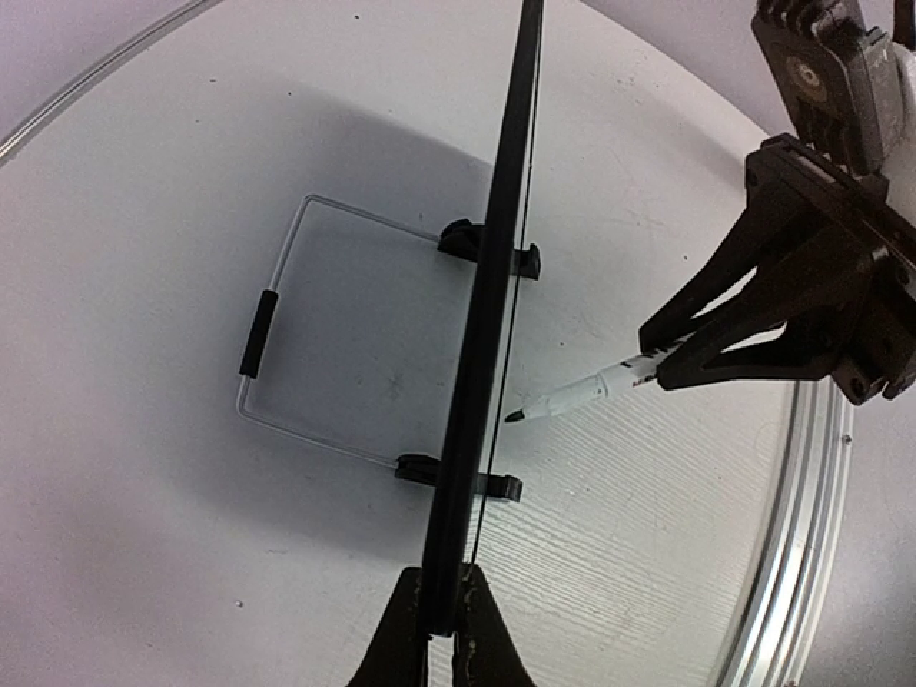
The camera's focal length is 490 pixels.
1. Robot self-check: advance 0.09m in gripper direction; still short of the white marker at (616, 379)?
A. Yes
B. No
B
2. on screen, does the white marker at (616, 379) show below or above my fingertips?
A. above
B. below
A
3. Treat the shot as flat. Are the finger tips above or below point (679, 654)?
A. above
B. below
A
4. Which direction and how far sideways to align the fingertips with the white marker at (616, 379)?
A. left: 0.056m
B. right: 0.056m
B
